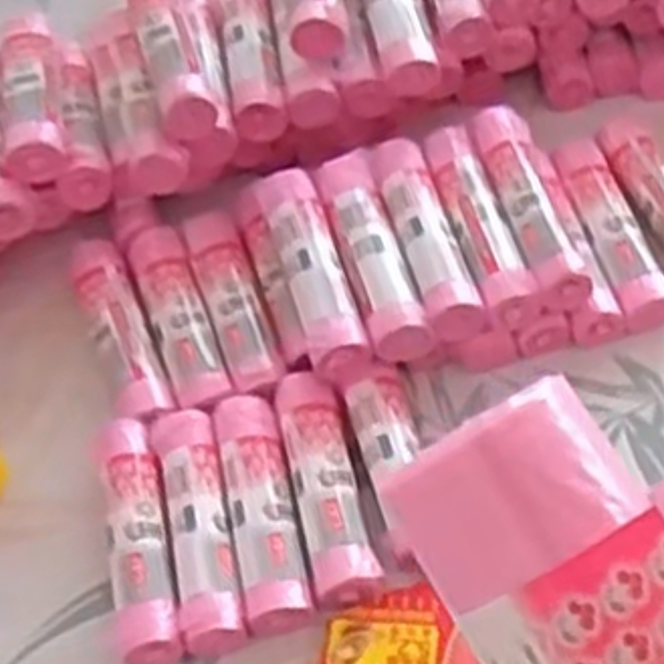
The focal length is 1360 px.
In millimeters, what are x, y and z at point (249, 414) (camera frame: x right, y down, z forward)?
(-39, 39, 652)

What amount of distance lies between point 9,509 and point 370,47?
29.3 centimetres

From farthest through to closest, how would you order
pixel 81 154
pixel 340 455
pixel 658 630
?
pixel 81 154 → pixel 340 455 → pixel 658 630

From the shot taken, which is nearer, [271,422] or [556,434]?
[556,434]

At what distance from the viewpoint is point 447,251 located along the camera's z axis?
66.5 cm

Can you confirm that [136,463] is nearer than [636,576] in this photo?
No

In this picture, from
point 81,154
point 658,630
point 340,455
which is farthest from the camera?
point 81,154

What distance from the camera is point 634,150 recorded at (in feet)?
2.361

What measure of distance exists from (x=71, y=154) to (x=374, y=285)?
0.165 metres

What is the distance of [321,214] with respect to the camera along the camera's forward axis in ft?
2.256

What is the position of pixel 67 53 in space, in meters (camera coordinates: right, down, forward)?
(-0.140, -0.148, 0.759)

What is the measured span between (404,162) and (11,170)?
0.635 feet

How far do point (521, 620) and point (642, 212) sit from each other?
548mm

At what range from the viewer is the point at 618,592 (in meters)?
0.175

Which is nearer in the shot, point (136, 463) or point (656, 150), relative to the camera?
point (136, 463)

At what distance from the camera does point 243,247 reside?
71.5 cm

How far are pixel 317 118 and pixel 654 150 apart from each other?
0.179 meters

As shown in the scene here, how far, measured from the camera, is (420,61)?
2.287ft

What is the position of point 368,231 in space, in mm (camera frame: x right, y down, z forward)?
(18, -49, 677)

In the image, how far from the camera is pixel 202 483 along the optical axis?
0.629m

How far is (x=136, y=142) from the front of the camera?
685mm

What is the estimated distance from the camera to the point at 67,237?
2.398 feet

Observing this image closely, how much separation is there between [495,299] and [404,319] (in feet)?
0.146
